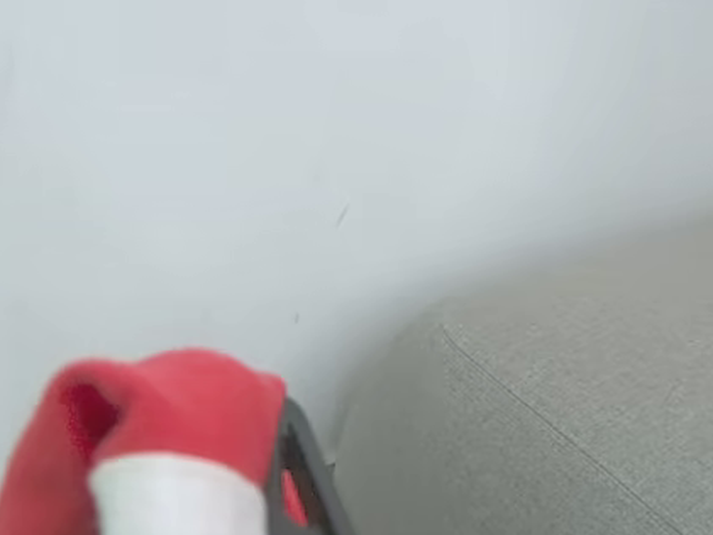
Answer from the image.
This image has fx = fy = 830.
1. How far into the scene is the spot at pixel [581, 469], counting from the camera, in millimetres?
The spot at pixel [581, 469] sits about 539 millimetres away.
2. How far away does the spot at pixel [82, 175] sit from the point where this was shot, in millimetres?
The spot at pixel [82, 175] sits about 548 millimetres away.
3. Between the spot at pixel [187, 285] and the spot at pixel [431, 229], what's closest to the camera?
Going with the spot at pixel [187, 285].
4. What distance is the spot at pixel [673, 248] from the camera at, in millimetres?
Somewhere near 783 millimetres.
